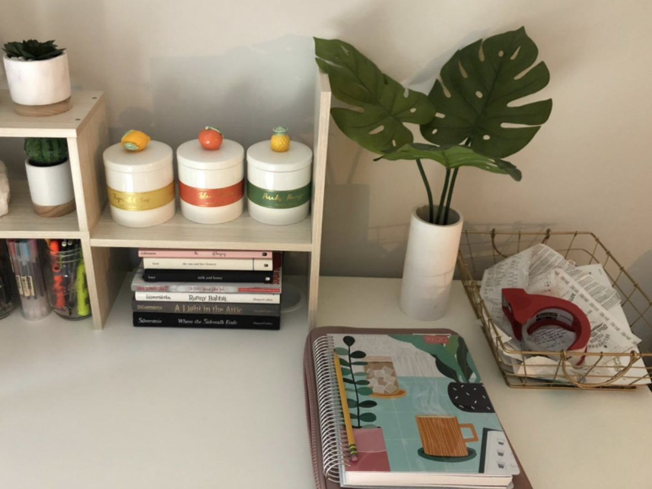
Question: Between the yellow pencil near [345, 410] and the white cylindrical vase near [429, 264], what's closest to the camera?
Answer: yellow pencil

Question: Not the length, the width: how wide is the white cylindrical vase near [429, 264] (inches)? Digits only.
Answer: 3.0

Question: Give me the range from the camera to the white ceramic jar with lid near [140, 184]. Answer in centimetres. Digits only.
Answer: 126.3

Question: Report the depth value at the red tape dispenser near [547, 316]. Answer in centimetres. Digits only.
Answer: 128.1

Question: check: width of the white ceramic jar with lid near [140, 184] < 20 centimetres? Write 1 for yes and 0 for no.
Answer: 1

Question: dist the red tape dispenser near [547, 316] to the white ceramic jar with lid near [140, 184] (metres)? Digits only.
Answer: 0.619

